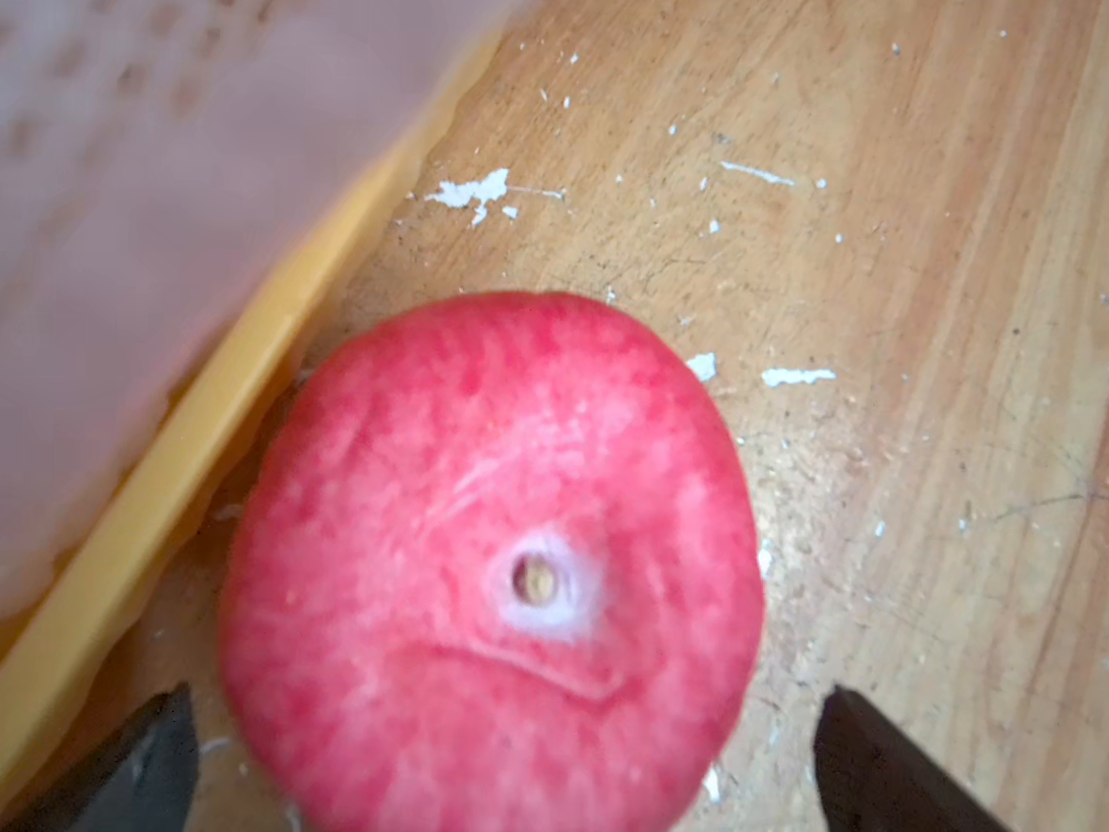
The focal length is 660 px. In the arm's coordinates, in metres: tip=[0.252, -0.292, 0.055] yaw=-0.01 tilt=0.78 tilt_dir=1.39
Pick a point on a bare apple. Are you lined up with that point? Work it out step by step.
Bare apple: pixel (487, 595)
Going straight down, the gripper lands at: (506, 723)
Gap right in the picture: about -0.006 m
Gap up in the picture: about 0.017 m
Picture right, in the arm's axes = (cos(yaw), sin(yaw)) = (cos(-0.01), sin(-0.01)) = (1.000, -0.010)
Picture up, in the arm's axes = (-sin(yaw), cos(yaw)) = (0.010, 1.000)
Move = gap right * picture right + gap up * picture up = -0.006 * (1.000, -0.010) + 0.017 * (0.010, 1.000) = (-0.006, 0.017) m
Goal = tip + move = (0.252, -0.292) + (-0.006, 0.017) = (0.246, -0.275) m
Length of the move = sqrt((-0.006)^2 + 0.017^2) = 0.018 m
Lined up (within 0.02 m)? 0.018 < 0.02, so yes
